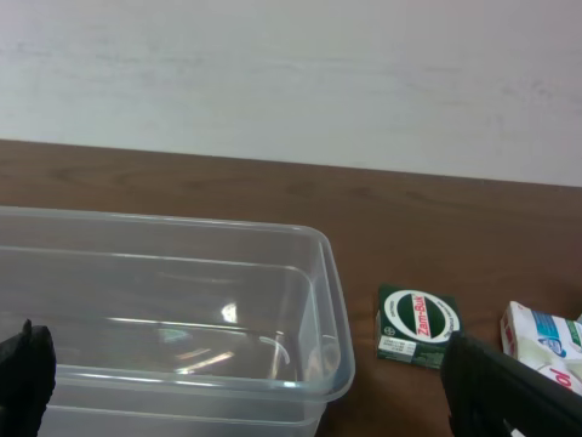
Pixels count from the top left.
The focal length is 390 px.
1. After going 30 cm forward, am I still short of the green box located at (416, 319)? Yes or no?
no
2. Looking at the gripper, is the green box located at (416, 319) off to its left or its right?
Confirmed: right.
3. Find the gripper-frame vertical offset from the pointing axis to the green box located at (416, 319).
Move 12.5 cm down.
